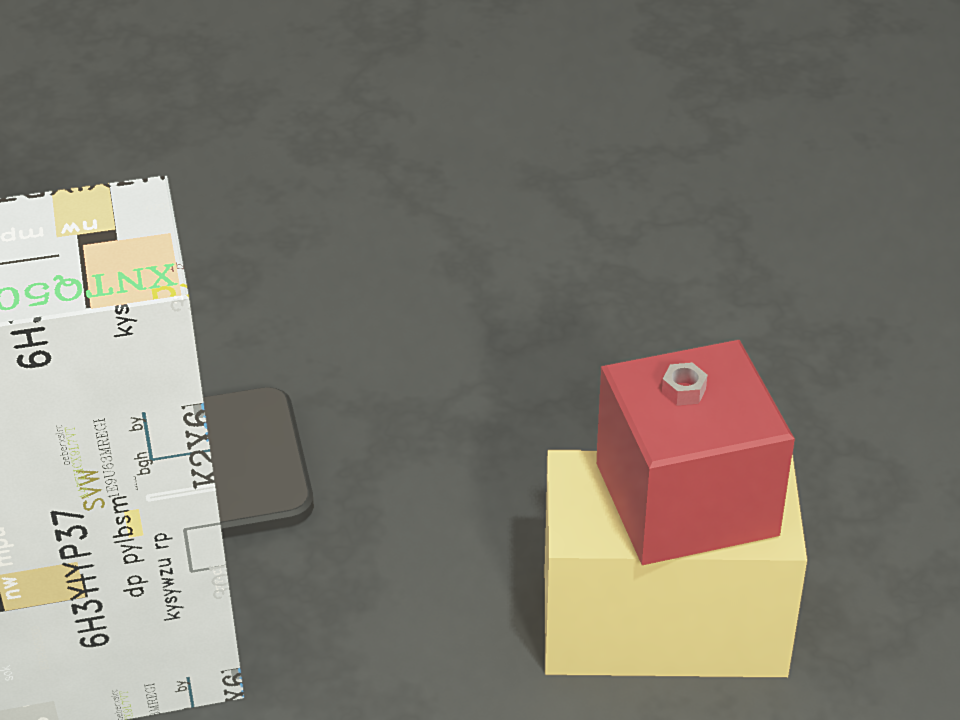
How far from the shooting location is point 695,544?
655 millimetres

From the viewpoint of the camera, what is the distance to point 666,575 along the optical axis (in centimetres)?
66.5

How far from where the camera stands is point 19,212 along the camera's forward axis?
0.596 meters

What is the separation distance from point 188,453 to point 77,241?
0.074 m

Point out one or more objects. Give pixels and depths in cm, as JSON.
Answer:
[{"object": "block", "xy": [693, 454], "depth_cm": 62.7}]

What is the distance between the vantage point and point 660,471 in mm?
626

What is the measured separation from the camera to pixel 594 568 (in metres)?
0.663

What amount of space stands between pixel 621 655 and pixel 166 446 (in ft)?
0.618

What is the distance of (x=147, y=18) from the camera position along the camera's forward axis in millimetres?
1015

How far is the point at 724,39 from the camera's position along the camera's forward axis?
0.999m

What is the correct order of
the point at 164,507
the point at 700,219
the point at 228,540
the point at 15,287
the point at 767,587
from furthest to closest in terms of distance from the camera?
the point at 700,219
the point at 228,540
the point at 767,587
the point at 164,507
the point at 15,287

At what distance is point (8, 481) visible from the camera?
1.967 ft

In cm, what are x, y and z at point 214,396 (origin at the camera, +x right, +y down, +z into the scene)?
(-10.7, 1.5, 79.6)

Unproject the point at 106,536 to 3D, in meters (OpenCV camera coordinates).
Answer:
(-0.119, 0.056, 0.625)

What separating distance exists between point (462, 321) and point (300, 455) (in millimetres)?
108

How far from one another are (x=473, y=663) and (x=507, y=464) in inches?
3.94

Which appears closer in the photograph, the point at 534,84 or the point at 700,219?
the point at 700,219
